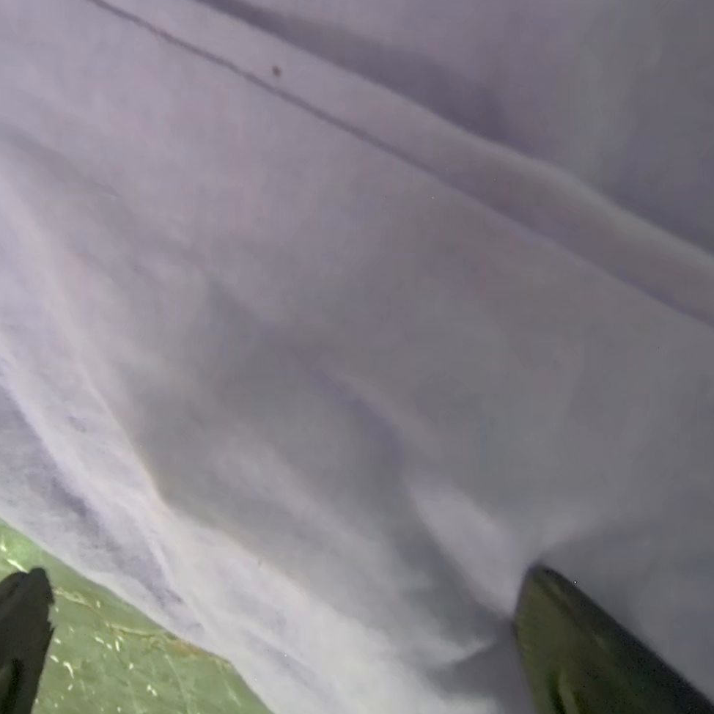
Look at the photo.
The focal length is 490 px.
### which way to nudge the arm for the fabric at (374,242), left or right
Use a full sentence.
Relative to the end effector, the fabric at (374,242) falls on the right.

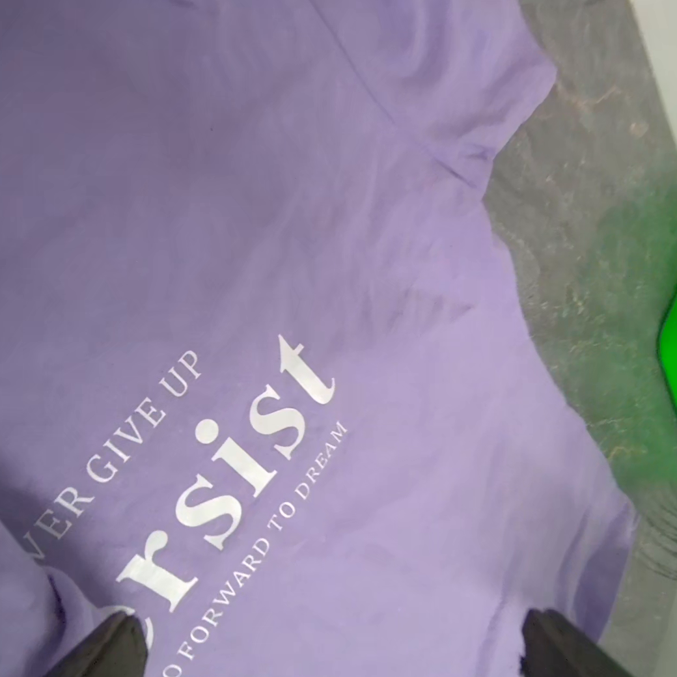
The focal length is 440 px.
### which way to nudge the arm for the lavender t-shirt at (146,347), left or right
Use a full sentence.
Relative to the end effector, the lavender t-shirt at (146,347) falls on the left.

